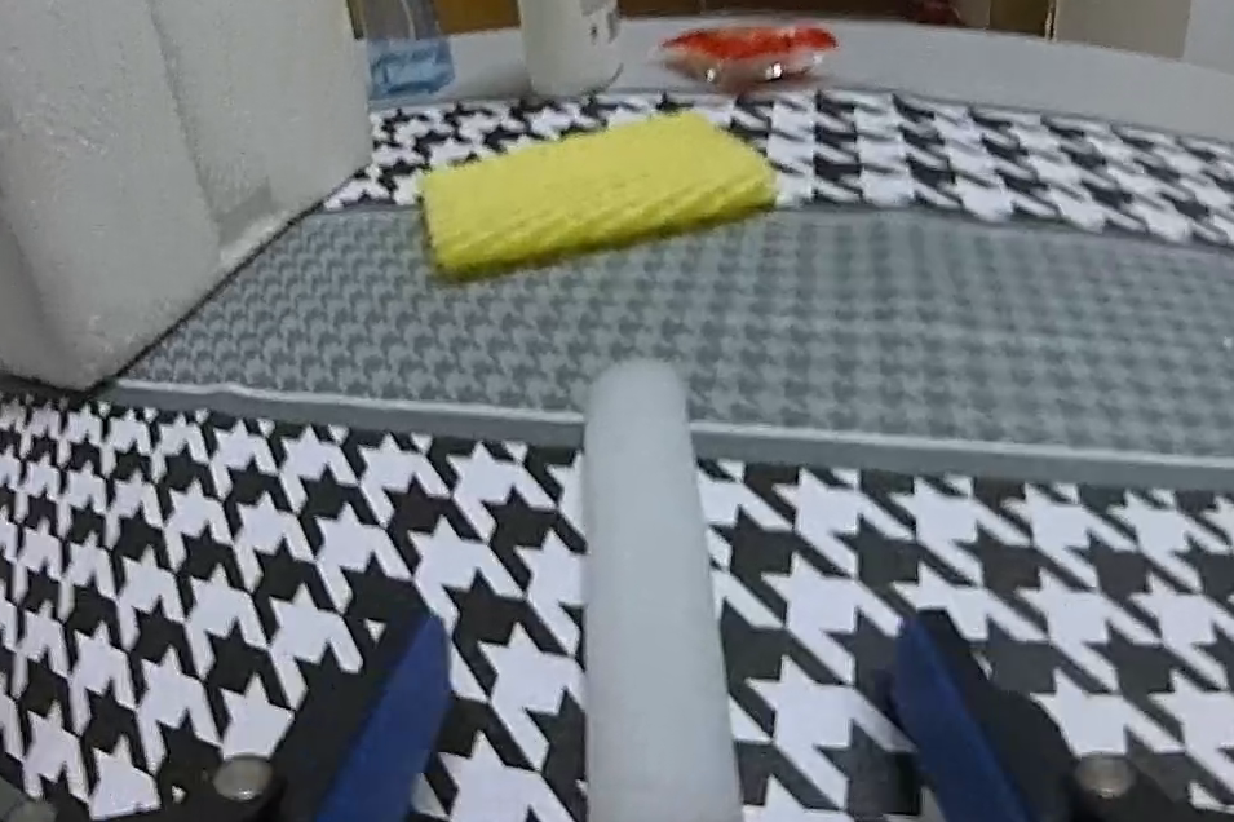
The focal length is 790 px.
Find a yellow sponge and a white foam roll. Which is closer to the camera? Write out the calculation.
Yellow sponge: pixel (657, 176), depth ≈ 24.8 cm
White foam roll: pixel (664, 777), depth ≈ 10.7 cm
Comparison: 10.7 < 24.8
Answer: white foam roll
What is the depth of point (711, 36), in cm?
36.4
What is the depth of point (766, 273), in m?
0.226
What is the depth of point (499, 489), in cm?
16.7
